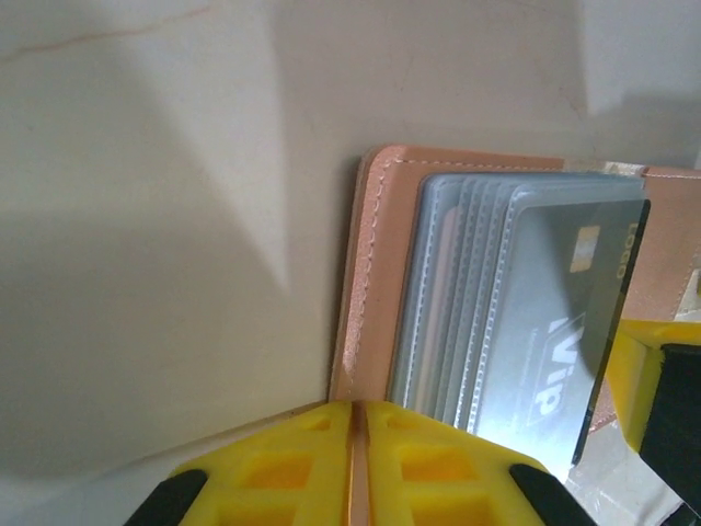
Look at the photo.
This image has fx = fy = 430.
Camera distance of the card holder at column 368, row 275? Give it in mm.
around 80 millimeters

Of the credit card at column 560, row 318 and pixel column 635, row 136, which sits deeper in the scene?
pixel column 635, row 136

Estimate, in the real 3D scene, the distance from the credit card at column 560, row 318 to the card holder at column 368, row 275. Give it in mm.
around 50 millimeters

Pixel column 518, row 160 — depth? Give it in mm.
around 95 millimeters

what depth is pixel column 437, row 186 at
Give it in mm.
around 78 millimeters

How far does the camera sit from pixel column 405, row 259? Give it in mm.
around 84 millimeters

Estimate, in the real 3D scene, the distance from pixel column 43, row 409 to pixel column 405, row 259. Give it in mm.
around 63 millimeters

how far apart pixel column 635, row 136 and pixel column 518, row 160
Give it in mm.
around 56 millimeters

